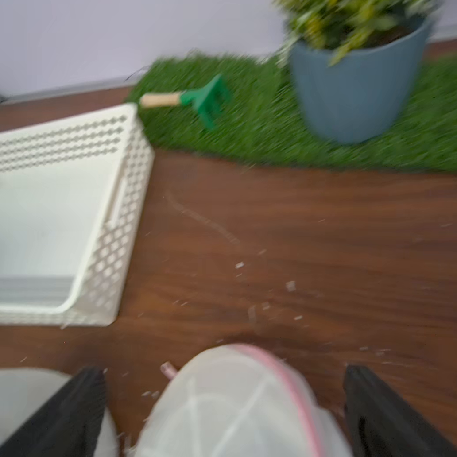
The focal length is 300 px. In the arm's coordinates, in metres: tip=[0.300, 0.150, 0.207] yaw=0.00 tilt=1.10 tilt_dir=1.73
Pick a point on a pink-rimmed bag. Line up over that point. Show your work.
Pink-rimmed bag: at (237, 417)
Going straight down, the gripper lands at: (275, 416)
Gap right in the picture ~ -0.027 m
Gap up in the picture ~ 0.000 m
Picture right, in the arm's axes = (cos(yaw), sin(yaw)) = (cos(0.00), sin(0.00)) = (1.000, 0.000)
Picture up, in the arm's axes = (-sin(yaw), cos(yaw)) = (0.000, 1.000)
Move = gap right * picture right + gap up * picture up = -0.027 * (1.000, 0.000) + 0.000 * (0.000, 1.000) = (-0.027, 0.000) m
Goal = tip + move = (0.300, 0.150) + (-0.027, 0.000) = (0.273, 0.150) m
Length of the move = sqrt((-0.027)**2 + 0.000**2) = 0.027 m
Already lined up (within 0.02 m)? 0.027 >= 0.02, so no
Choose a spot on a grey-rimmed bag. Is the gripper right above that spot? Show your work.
Grey-rimmed bag: at (20, 389)
Going straight down, the gripper lands at: (275, 416)
Gap right in the picture ~ -0.181 m
Gap up in the picture ~ 0.014 m
Picture right, in the arm's axes = (cos(yaw), sin(yaw)) = (cos(0.00), sin(0.00)) = (1.000, 0.000)
Picture up, in the arm's axes = (-sin(yaw), cos(yaw)) = (0.000, 1.000)
Move = gap right * picture right + gap up * picture up = -0.181 * (1.000, 0.000) + 0.014 * (0.000, 1.000) = (-0.181, 0.014) m
Goal = tip + move = (0.300, 0.150) + (-0.181, 0.014) = (0.119, 0.164) m
Length of the move = sqrt((-0.181)**2 + 0.014**2) = 0.182 m
Lined up (within 0.02 m)? 0.182 >= 0.02, so no
